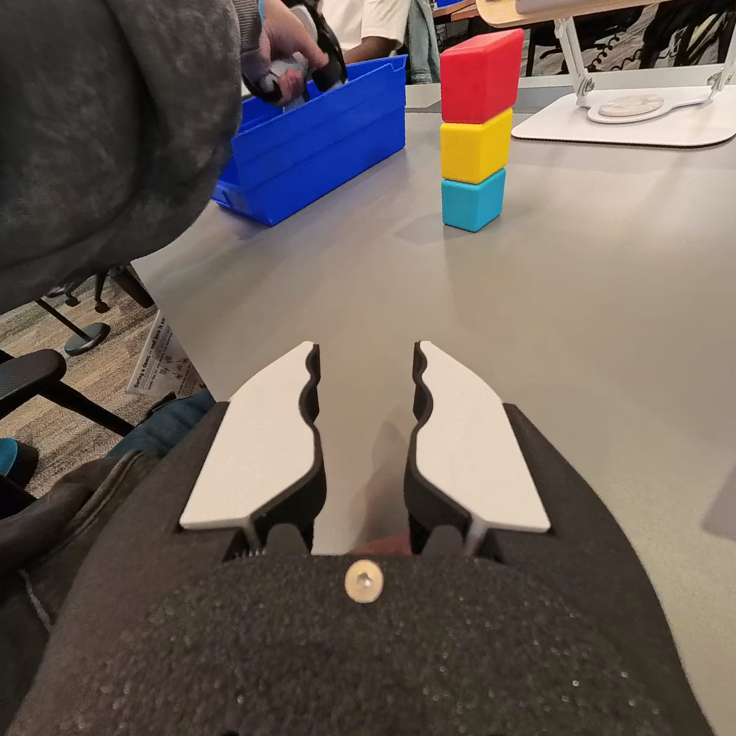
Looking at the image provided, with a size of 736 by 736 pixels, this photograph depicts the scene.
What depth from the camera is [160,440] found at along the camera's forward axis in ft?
1.250

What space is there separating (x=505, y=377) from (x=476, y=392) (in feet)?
0.343

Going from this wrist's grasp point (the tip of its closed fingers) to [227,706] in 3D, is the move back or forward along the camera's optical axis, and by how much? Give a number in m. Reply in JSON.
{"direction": "back", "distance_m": 0.106}

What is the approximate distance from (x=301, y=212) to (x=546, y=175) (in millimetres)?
297

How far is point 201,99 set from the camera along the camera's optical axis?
27.5 centimetres

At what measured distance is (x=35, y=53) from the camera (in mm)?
211

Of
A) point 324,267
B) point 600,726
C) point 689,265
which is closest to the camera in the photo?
point 600,726

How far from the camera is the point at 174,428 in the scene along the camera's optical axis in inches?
15.39

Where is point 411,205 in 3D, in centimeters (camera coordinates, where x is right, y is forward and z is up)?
(5.1, 36.0, 19.0)

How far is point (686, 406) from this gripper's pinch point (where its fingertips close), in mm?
163

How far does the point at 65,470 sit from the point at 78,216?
1382mm

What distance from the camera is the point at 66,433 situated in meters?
1.313

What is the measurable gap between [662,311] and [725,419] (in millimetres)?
77

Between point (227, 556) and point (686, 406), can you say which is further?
point (686, 406)

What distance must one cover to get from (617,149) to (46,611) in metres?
0.664

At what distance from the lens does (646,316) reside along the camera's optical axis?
0.632ft

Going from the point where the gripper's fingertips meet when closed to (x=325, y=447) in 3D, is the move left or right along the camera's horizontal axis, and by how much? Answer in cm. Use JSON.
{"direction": "left", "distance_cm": 2.5}

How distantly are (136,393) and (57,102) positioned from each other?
545 mm

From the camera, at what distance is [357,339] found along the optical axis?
0.239 m

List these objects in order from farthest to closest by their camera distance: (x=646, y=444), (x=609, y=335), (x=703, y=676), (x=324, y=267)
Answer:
(x=324, y=267) > (x=609, y=335) > (x=646, y=444) > (x=703, y=676)

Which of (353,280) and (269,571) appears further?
(353,280)

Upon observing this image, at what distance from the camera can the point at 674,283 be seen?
0.672 feet

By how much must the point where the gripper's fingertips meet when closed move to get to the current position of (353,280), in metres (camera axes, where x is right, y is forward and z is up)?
(-0.013, 0.146, 0.073)

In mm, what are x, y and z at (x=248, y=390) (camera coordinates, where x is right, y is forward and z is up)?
(-37, 96, -7)

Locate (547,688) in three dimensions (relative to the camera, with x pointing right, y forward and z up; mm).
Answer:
(23, 39, -41)

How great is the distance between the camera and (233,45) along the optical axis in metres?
0.273

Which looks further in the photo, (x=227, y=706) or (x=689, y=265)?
(x=689, y=265)
